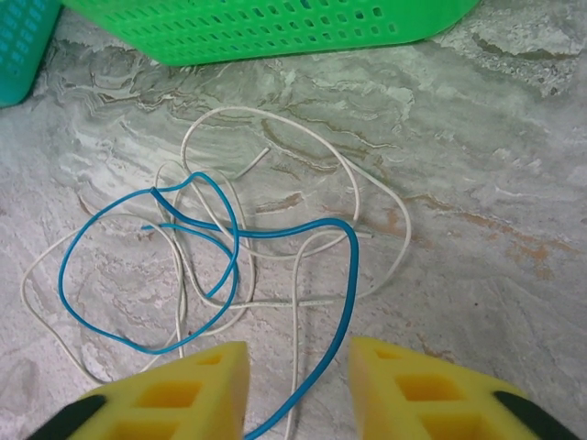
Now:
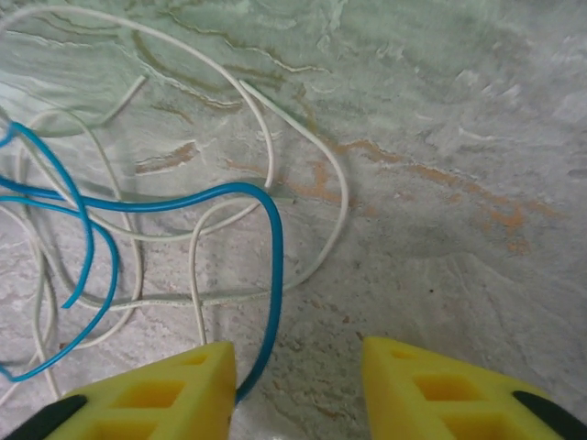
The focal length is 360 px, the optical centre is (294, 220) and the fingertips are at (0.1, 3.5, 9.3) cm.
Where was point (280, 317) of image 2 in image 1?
[353, 319]
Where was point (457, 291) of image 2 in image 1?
[496, 305]
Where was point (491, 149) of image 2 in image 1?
[520, 203]
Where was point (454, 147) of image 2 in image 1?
[492, 200]
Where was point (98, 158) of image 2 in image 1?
[229, 201]
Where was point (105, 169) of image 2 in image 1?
[235, 209]
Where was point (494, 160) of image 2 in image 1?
[523, 210]
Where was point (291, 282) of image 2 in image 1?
[363, 293]
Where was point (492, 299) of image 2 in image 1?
[525, 312]
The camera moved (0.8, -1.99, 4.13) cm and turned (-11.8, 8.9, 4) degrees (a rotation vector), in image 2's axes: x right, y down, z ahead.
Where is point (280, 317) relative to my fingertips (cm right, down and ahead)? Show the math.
Match in image 1: (353, 319)
Lens distortion: small
Corrected for the turn = (353, 319) rotated by (11.8, -8.9, -4) degrees = (299, 239)
Shift in y = 239 - 317 = -78 px
Pixels from centre = 239 - 220 = 19 px
Depth = (focal length · move down - pixels from centre · move ahead) / shift = (360 · (-1.99) - 19 · 4.13) / (-78) = (-716.4 - 78.47) / (-78) = -794.87 / (-78) = 10.2 cm
Right of the camera = (x - centre x) · depth / focal length = (280 - 294) · 10.2 / 360 = -0.4 cm
Down from the camera = (y - centre y) · depth / focal length = (317 - 220) · 10.2 / 360 = 2.7 cm
From the fingertips = (right, down, depth) - fingertips = (-0.4, 2.7, 10.2) - (0.1, 3.5, 9.3) = (-0.5, -0.8, 0.9) cm
Would the fingertips close on that exact spot? maybe
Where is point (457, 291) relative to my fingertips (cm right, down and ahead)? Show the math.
Match in image 1: (496, 305)
Lens distortion: small
Corrected for the turn = (496, 305) rotated by (11.8, -8.9, -4) degrees = (427, 215)
Shift in y = 215 - 291 = -76 px
Pixels from centre = 215 - 220 = -5 px
Depth = (focal length · move down - pixels from centre · move ahead) / shift = (360 · (-1.99) - (-5) · 4.13) / (-76) = (-716.4 - (-20.65)) / (-76) = -695.75 / (-76) = 9.2 cm
Right of the camera = (x - centre x) · depth / focal length = (457 - 294) · 9.2 / 360 = 4.2 cm
Down from the camera = (y - centre y) · depth / focal length = (291 - 220) · 9.2 / 360 = 1.8 cm
From the fingertips = (right, down, depth) - fingertips = (4.2, 1.8, 9.2) - (0.1, 3.5, 9.3) = (4.1, -1.7, -0.1) cm
Would the fingertips close on that exact spot? maybe
